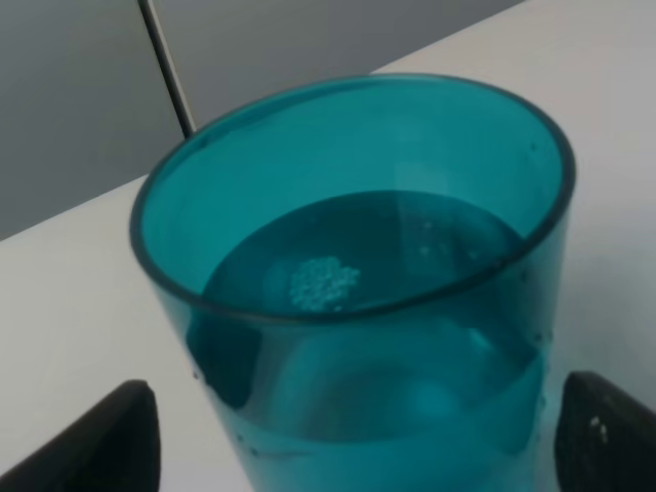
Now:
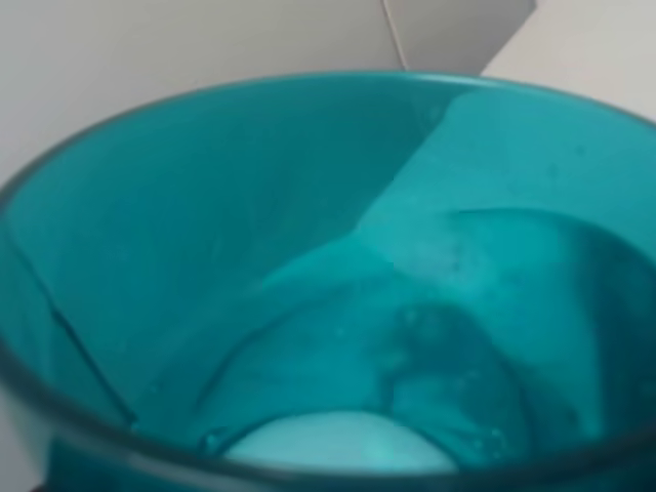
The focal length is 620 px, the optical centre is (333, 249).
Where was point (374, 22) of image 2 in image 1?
out of view
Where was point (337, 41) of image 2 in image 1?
out of view
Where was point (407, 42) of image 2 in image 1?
out of view
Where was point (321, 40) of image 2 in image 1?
out of view
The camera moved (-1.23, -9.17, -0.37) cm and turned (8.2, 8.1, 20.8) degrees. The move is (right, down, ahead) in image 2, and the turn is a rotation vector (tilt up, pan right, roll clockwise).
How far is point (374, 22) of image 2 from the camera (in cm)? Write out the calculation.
Match in image 1: out of view, so can't triangulate
Estimated depth ≈ 58.9 cm
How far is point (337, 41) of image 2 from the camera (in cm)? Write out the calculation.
Match in image 1: out of view, so can't triangulate
Estimated depth ≈ 56.6 cm
